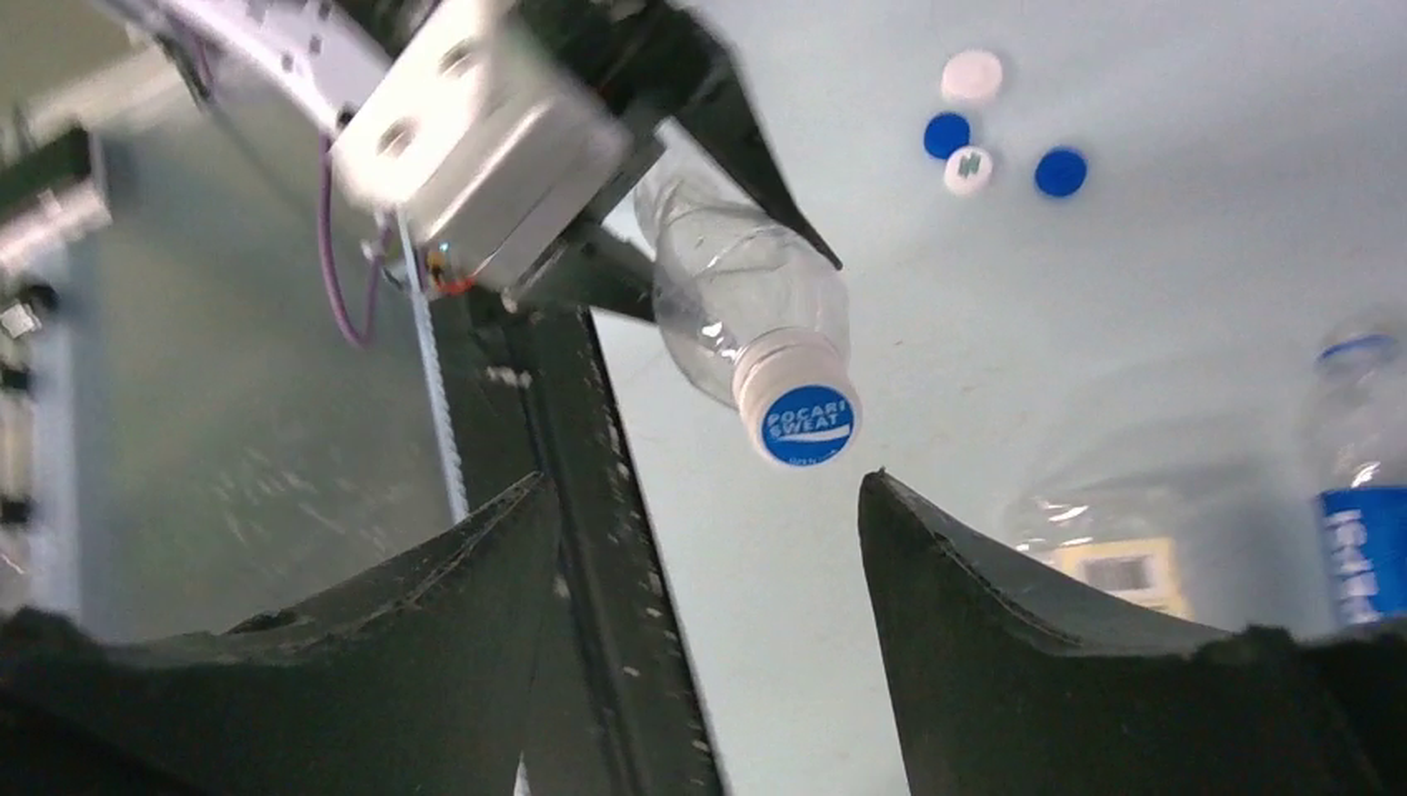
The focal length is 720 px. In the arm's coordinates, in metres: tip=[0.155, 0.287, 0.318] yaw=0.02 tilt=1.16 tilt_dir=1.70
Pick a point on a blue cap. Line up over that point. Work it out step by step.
Blue cap: pixel (949, 131)
Where the gripper would land: (841, 556)
Offset right in the image ~ 0.090 m
Offset up in the image ~ 0.278 m
Image right, in the arm's axes = (cos(yaw), sin(yaw)) = (cos(0.02), sin(0.02)) = (1.000, 0.020)
Image up, in the arm's axes = (-sin(yaw), cos(yaw)) = (-0.020, 1.000)
Move = offset right * image right + offset up * image up = 0.090 * (1.000, 0.020) + 0.278 * (-0.020, 1.000) = (0.084, 0.280) m
Goal = tip + move = (0.155, 0.287) + (0.084, 0.280) = (0.239, 0.567) m
Distance to move = sqrt(0.084**2 + 0.280**2) = 0.292 m
Lined up to begin with (within 0.02 m)? 0.292 >= 0.02, so no
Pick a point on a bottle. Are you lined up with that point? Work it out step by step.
Bottle: pixel (749, 289)
Where the gripper would land: (841, 556)
Offset right in the image ~ 0.000 m
Offset up in the image ~ 0.064 m
Image right, in the arm's axes = (cos(yaw), sin(yaw)) = (cos(0.02), sin(0.02)) = (1.000, 0.020)
Image up, in the arm's axes = (-sin(yaw), cos(yaw)) = (-0.020, 1.000)
Move = offset right * image right + offset up * image up = 0.000 * (1.000, 0.020) + 0.064 * (-0.020, 1.000) = (-0.001, 0.064) m
Goal = tip + move = (0.155, 0.287) + (-0.001, 0.064) = (0.154, 0.351) m
Distance to move = sqrt((-0.001)**2 + 0.064**2) = 0.064 m
Lined up (within 0.02 m)? 0.064 >= 0.02, so no
